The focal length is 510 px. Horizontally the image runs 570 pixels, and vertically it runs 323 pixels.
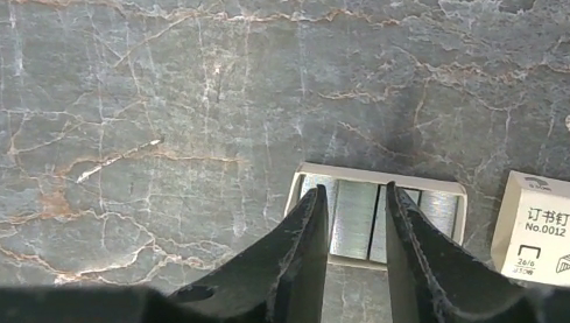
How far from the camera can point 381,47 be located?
0.532ft

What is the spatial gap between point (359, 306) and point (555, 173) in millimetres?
84

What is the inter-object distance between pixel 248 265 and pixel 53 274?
0.439 feet

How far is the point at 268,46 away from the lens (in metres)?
0.168

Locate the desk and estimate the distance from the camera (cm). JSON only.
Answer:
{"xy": [104, 35], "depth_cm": 17.6}

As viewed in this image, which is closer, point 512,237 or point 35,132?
point 512,237

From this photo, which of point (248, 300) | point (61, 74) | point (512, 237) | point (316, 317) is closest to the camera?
point (248, 300)

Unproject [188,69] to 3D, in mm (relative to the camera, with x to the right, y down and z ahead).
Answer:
(-32, -31, 174)

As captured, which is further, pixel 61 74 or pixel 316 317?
pixel 61 74

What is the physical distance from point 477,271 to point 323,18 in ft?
0.347

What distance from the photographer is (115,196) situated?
0.188 m

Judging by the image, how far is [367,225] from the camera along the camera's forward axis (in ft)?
0.539

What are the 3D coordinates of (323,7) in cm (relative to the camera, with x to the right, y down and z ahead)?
(1.3, -5.0, 16.3)

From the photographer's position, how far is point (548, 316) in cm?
3.1

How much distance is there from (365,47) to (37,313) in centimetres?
14.2

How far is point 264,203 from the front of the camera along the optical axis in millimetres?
180

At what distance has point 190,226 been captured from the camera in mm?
186

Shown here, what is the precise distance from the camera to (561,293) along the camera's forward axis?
0.032 meters

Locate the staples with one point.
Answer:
(431, 215)
